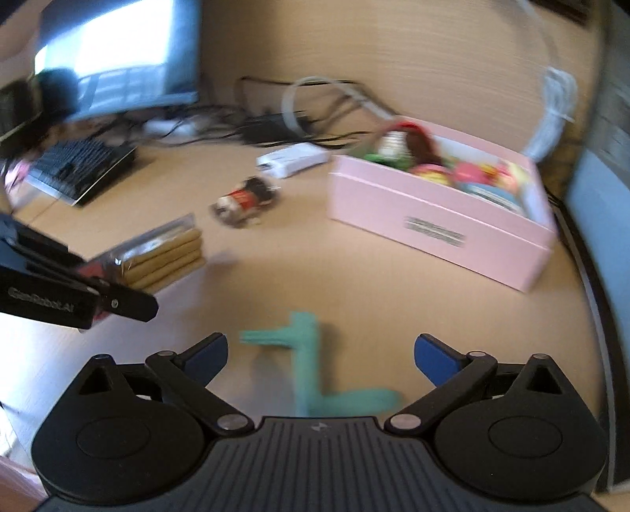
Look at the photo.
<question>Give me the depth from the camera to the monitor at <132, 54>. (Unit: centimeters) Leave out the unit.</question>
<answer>34.4</answer>
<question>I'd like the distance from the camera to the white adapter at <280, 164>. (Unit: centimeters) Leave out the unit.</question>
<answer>35.1</answer>
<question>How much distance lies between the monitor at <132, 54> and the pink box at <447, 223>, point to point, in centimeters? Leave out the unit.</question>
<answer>55.9</answer>
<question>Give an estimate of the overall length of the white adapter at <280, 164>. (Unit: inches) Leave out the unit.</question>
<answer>3.5</answer>
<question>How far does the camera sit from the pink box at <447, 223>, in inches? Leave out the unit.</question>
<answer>9.1</answer>
